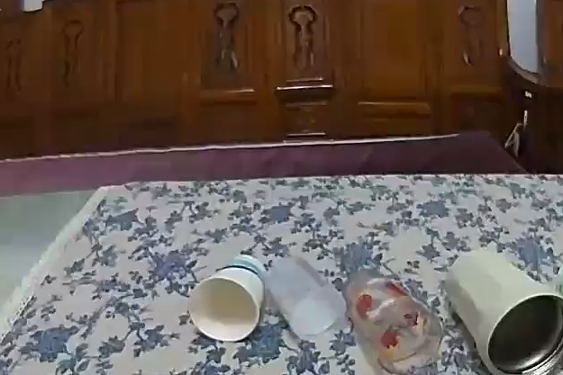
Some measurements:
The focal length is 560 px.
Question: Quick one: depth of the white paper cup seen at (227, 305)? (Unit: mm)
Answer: It's roughly 530 mm from the lens.

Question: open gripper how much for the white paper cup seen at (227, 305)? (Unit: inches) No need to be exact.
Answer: Somewhere near 3 in.

